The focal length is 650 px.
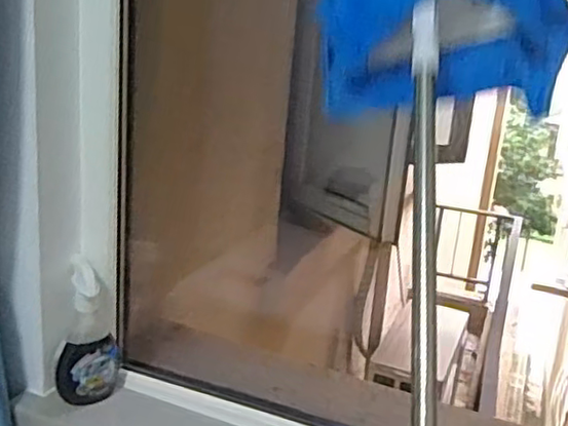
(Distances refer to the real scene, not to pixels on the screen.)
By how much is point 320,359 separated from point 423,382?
1.804 metres

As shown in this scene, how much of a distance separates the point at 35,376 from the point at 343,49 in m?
0.585

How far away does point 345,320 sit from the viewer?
7.835 ft

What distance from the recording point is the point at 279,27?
141.1 centimetres

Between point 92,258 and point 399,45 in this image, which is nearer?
point 399,45

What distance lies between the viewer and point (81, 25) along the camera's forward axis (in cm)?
80.9

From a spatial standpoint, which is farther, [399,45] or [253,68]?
[253,68]

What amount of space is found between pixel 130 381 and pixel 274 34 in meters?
0.818

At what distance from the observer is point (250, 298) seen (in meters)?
1.673

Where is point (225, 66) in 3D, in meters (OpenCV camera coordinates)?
(-0.116, -0.291, 1.277)

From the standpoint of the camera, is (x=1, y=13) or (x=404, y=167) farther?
(x=404, y=167)

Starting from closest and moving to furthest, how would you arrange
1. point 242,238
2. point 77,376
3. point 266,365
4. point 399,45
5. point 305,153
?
1. point 399,45
2. point 77,376
3. point 266,365
4. point 242,238
5. point 305,153

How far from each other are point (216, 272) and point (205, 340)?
0.415 meters

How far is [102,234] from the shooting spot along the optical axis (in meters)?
0.897

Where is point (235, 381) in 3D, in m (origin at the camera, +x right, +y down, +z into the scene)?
(-0.075, 0.259, 0.997)

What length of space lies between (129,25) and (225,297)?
875 millimetres

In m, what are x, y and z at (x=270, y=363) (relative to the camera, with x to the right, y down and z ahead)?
(-0.023, 0.249, 1.075)

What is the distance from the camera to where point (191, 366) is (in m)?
0.998

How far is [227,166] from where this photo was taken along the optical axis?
54.11 inches

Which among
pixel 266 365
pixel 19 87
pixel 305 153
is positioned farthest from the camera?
pixel 305 153

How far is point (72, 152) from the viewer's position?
2.734 ft

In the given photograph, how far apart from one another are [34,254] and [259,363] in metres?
0.423

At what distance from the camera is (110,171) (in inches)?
35.15
